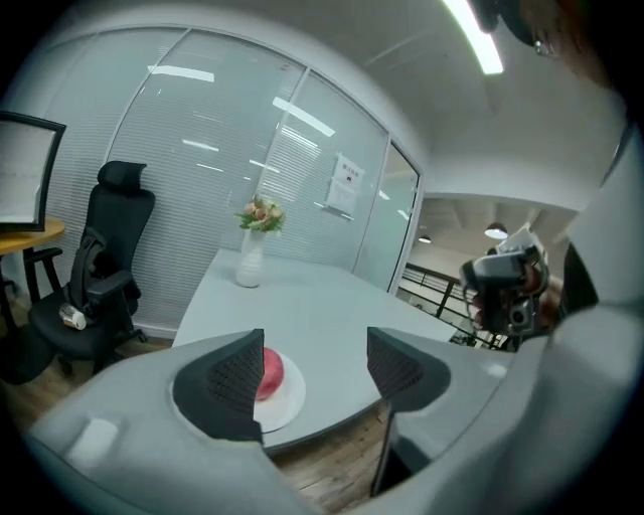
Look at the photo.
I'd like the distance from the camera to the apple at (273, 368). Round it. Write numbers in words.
Seventeen centimetres

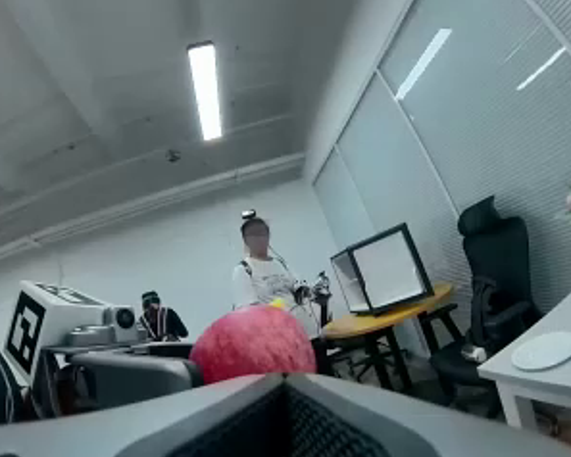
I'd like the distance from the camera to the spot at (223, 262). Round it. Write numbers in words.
Four hundred three centimetres

